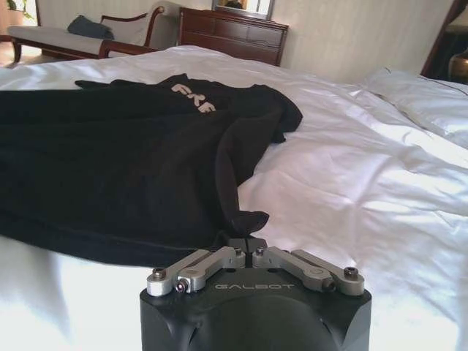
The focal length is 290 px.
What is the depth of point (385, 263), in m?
0.292
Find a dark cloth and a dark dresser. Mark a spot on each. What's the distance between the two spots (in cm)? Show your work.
Dark cloth: pixel (83, 27), depth ≈ 341.2 cm
Dark dresser: pixel (247, 38), depth ≈ 301.4 cm
Offset across the image ≈ 197.3 cm
Depth offset = 341.2 - 301.4 = 39.8 cm
Straight-line distance = sqrt(offset across the image^2 + depth offset^2) = sqrt(197.3^2 + 39.8^2) = 201.3 cm
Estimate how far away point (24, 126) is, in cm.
38.0
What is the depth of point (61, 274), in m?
0.238
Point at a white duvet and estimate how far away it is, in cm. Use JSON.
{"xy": [363, 189], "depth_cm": 41.6}
